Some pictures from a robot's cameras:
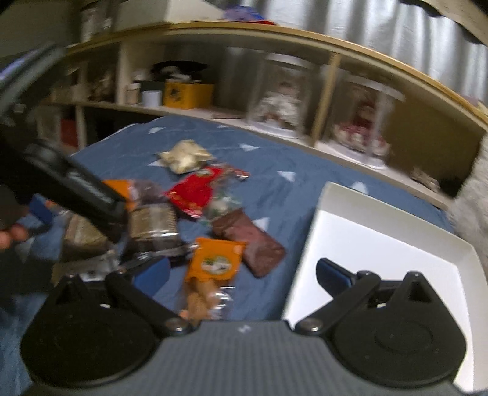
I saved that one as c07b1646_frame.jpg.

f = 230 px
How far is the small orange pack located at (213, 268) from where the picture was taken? The depth is 20.8cm.
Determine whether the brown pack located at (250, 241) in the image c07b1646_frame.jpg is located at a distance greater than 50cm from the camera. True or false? false
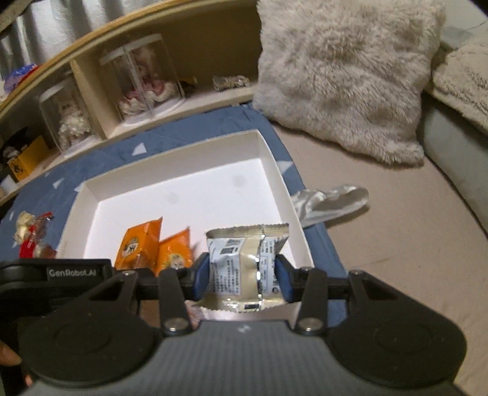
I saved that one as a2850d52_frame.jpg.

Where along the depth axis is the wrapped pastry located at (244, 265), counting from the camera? Close to 12.7cm.
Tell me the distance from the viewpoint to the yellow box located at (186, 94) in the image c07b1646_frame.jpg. About 65.7cm from the camera.
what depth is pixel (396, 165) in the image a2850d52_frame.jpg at I'd say 33.0cm.
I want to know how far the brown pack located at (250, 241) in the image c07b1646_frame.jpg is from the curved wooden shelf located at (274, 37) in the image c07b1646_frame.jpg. Approximately 48.1cm.
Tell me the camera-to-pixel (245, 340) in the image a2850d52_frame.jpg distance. 5.1cm from the camera.
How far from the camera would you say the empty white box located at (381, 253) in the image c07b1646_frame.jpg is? About 28.6cm.
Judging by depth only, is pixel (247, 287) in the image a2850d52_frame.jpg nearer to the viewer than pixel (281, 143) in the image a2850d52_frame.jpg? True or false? true
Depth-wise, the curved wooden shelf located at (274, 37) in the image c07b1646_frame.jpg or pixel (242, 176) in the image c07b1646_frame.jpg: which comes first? That would be pixel (242, 176) in the image c07b1646_frame.jpg.
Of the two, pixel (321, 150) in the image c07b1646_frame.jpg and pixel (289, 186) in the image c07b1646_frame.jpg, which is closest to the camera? Pixel (289, 186) in the image c07b1646_frame.jpg is in front.
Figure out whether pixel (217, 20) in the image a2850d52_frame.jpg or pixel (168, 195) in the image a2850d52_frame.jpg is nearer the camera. Pixel (168, 195) in the image a2850d52_frame.jpg, I think.
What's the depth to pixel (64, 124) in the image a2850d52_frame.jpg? About 46.4cm from the camera.
